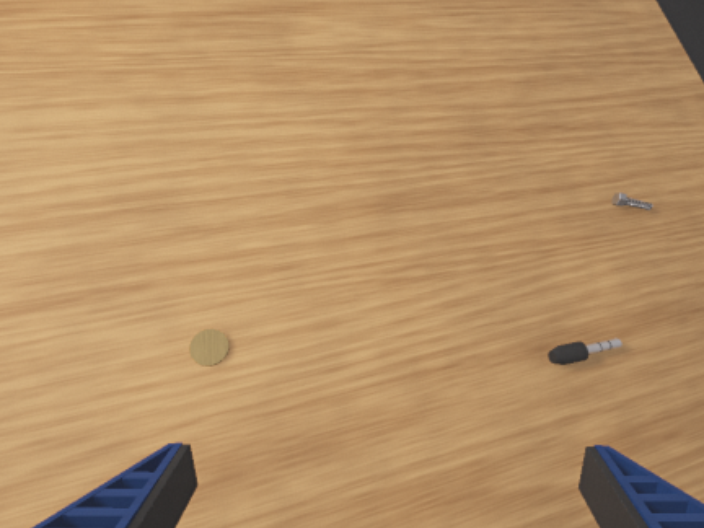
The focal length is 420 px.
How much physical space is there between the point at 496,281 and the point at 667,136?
8.95 inches

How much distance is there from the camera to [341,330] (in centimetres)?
25.5

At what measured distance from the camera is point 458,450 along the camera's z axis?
0.782 feet

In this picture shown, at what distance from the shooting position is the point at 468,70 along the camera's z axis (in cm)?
34.6

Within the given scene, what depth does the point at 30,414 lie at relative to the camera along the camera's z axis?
0.218 m

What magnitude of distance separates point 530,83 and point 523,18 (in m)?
0.075

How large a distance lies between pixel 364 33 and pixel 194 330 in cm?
26.4

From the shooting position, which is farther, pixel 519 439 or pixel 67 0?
pixel 67 0

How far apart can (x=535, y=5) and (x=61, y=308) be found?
1.470 feet

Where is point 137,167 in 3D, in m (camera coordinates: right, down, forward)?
(-0.134, -0.061, 0.274)

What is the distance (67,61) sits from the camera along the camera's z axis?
0.295 meters

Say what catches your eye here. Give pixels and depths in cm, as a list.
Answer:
- bolt (631, 202): 31.4 cm
- coin (209, 347): 23.9 cm
- plug (579, 351): 25.7 cm

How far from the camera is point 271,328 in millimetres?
249

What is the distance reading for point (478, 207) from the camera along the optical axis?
0.984ft

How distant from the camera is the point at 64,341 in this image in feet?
0.763

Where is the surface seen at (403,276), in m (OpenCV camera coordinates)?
(0.034, 0.008, 0.273)

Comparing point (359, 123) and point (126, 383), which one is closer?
point (126, 383)
